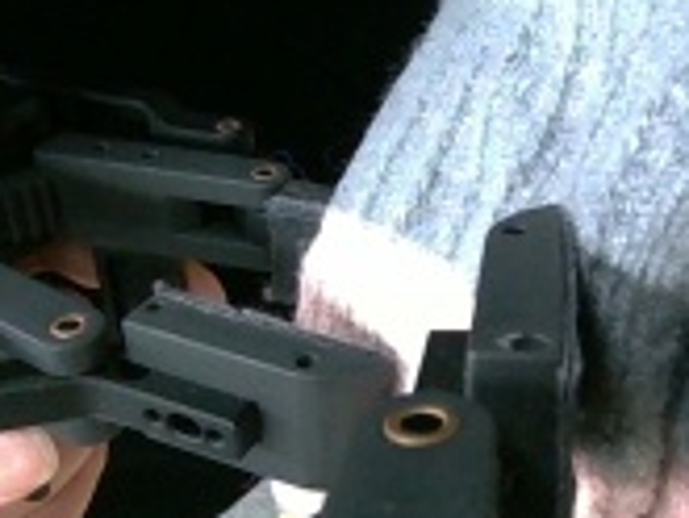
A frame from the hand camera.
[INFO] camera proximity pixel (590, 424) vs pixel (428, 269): Pixel (590, 424).
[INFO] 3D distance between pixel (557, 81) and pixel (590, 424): 4.5 centimetres.
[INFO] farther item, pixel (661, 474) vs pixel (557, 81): Pixel (557, 81).
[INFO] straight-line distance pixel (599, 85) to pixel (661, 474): 4.5 centimetres.
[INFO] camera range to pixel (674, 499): 9.1 centimetres.
